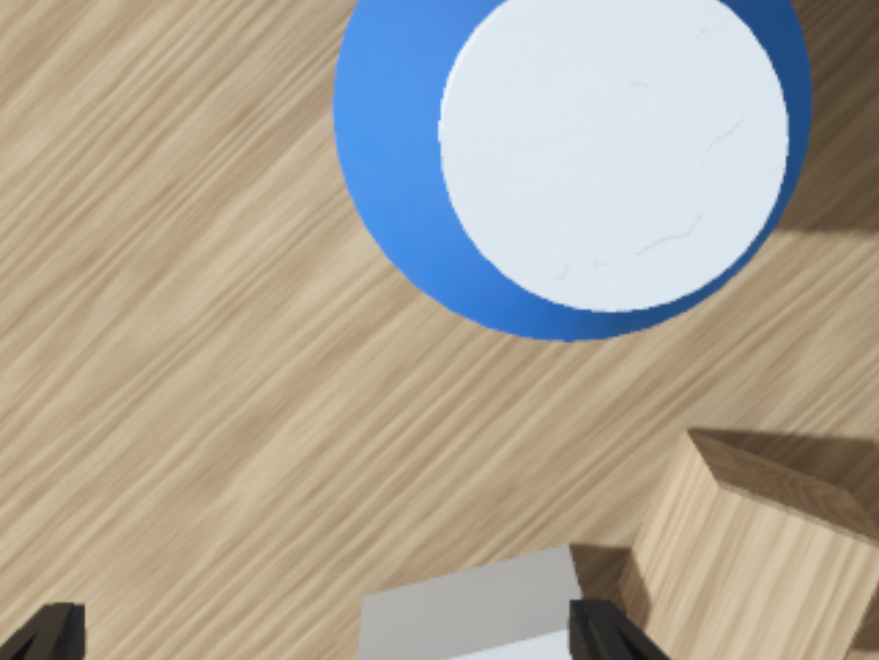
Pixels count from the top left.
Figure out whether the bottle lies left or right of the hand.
Right
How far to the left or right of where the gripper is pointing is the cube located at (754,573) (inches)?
Right 3 inches
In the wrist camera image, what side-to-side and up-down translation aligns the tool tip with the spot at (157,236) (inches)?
Left 1 inch, then up 1 inch
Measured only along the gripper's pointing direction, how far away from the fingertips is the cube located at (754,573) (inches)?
About 3 inches
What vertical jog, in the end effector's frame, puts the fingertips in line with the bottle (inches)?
Up 2 inches
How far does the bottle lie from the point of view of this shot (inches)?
About 5 inches
